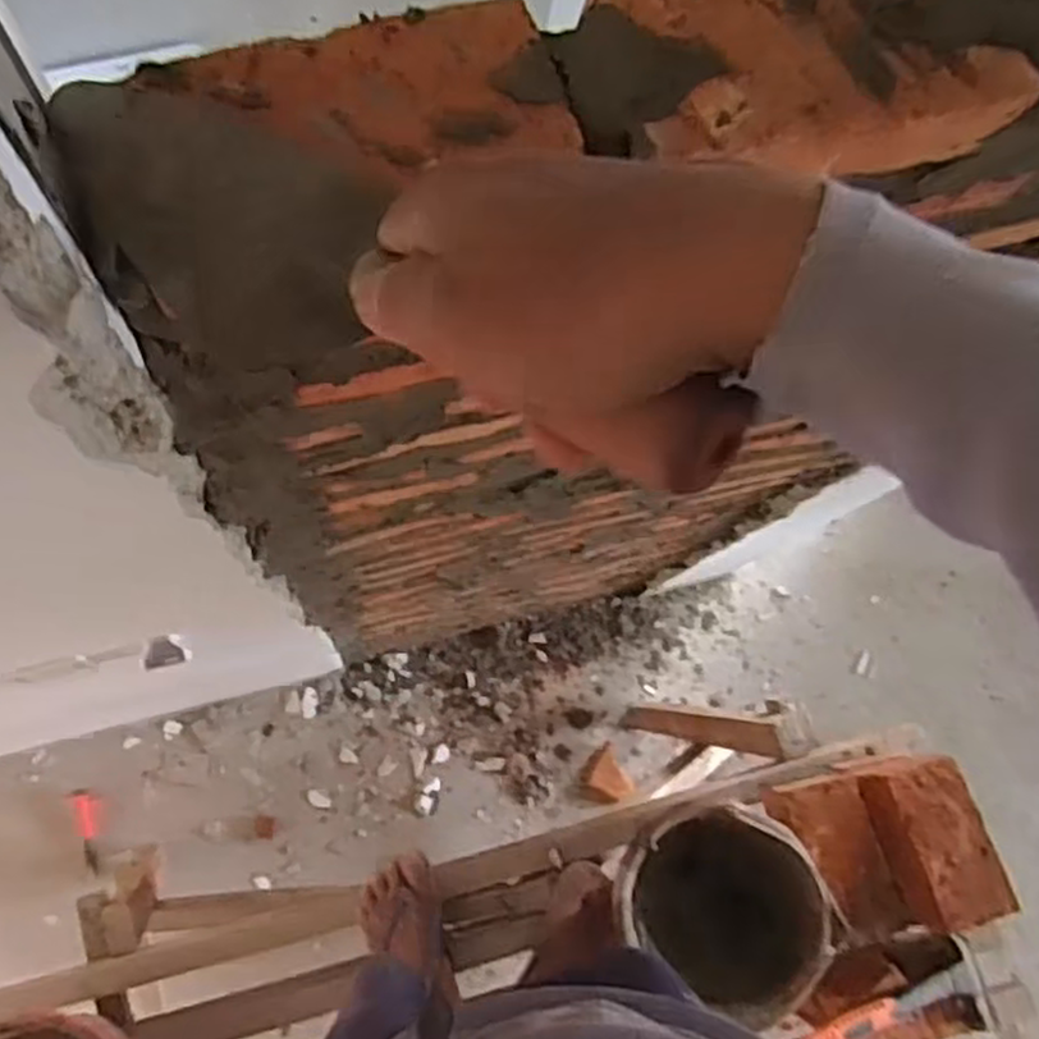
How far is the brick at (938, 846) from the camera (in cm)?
111.7
